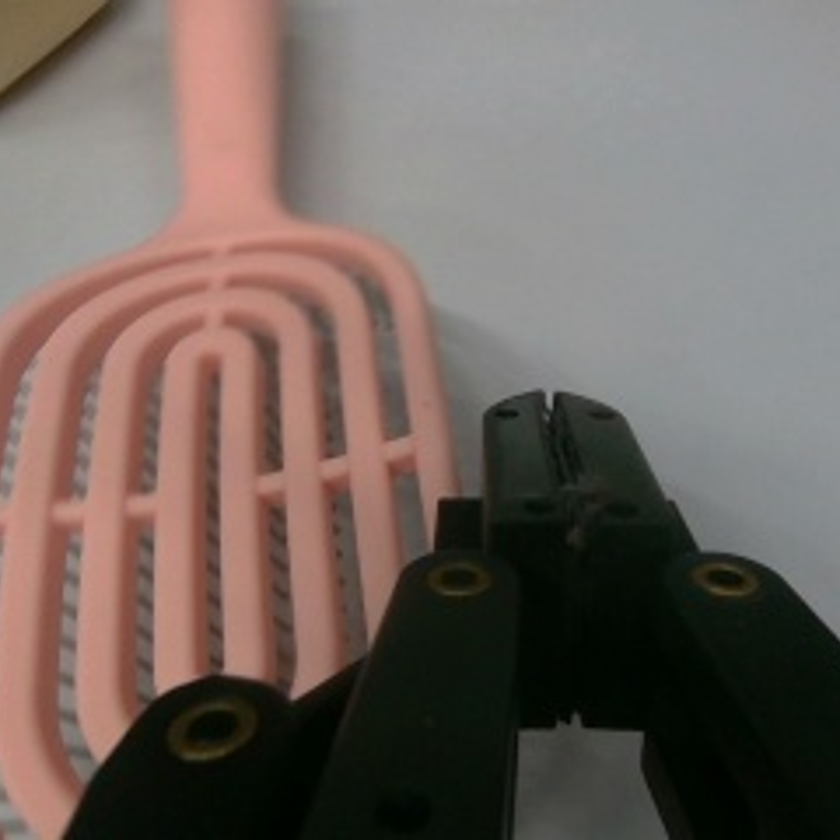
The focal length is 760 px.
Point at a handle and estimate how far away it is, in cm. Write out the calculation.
Pixel: (239, 78)
Edge pixels: (181, 114), (276, 112)
Size in pixels = sqrt((276 - 181)^2 + (114 - 112)^2) = 95 px
Real size: about 2.0 cm
Depth = focal length * real size / size in pixels = 760 * 2.0 / 95 = 16.0 cm
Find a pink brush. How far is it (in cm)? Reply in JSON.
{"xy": [197, 463], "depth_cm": 11.3}
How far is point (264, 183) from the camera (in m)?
0.158
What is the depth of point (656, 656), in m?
0.073
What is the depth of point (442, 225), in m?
0.180
